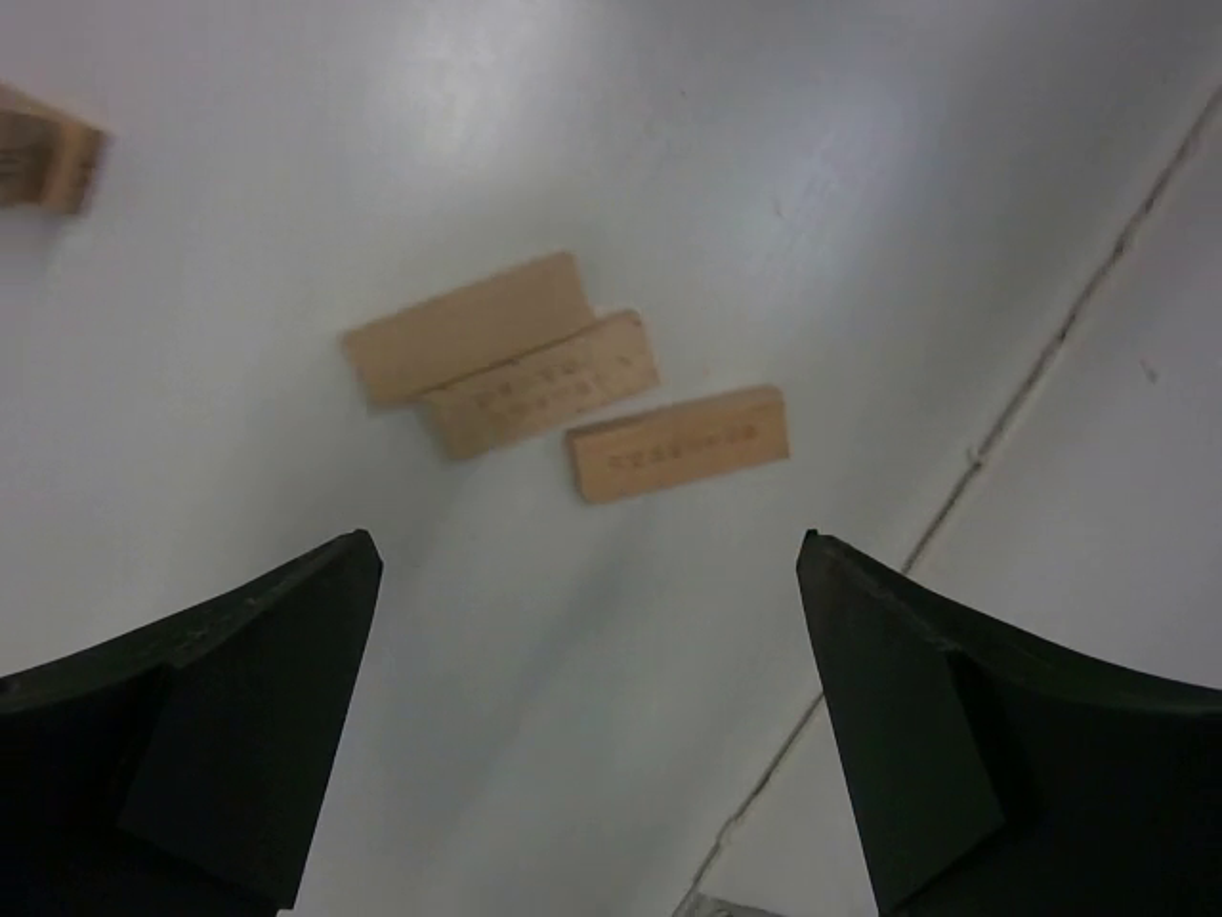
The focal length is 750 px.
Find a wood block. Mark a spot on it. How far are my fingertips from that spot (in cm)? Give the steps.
Where the fingertips would meet: pixel (584, 552), depth ≈ 14.9 cm
Wood block: pixel (718, 434), depth ≈ 25.4 cm
Forward = object depth − fingertip depth = 25.4 − 14.9 = 10.5 cm
Right of the fingertips ≈ 4.1 cm
Down from the fingertips ≈ -2.7 cm
Total distance = √(forward² + right² + down²) = √(10.5² + 4.1² + (-2.7)²) = 11.6 cm
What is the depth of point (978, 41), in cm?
24.0
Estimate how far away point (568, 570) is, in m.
0.27
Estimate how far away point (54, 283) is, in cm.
21.4
